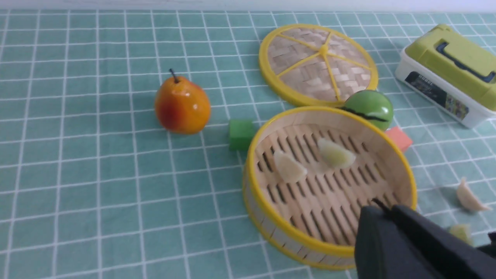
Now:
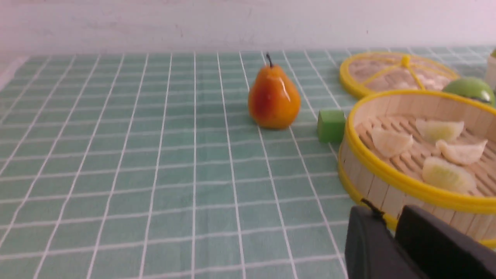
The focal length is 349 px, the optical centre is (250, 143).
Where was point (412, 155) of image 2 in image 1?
[307, 178]
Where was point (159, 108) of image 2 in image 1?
[57, 102]
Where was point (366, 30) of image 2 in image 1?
out of view
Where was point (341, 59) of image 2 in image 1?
[264, 28]
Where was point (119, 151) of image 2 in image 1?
[16, 165]
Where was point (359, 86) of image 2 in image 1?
[275, 78]
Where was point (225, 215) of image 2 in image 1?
[130, 244]
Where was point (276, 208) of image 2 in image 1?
[179, 233]
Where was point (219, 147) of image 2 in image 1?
[124, 158]
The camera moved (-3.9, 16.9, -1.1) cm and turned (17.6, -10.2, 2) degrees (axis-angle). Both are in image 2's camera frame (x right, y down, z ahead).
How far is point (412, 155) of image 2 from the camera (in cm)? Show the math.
In image 1: (307, 178)
Lens distortion: small
Without the rotation = (307, 178) rotated by (-17.6, 10.2, -2) degrees = (385, 295)
Disparity in y = 295 - 155 = 140 px
Pixels from centre = 295 - 143 = 152 px
Depth = (focal length · move down - pixels from centre · move ahead) / disparity = (349 · 16.9 - 152 · (-1.1)) / 140 = (5898.1 - (-167.2)) / 140 = 6065.3 / 140 = 43.3 cm
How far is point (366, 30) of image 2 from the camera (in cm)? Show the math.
In image 1: out of view, so can't triangulate
Depth by eye ≈ 81.9 cm
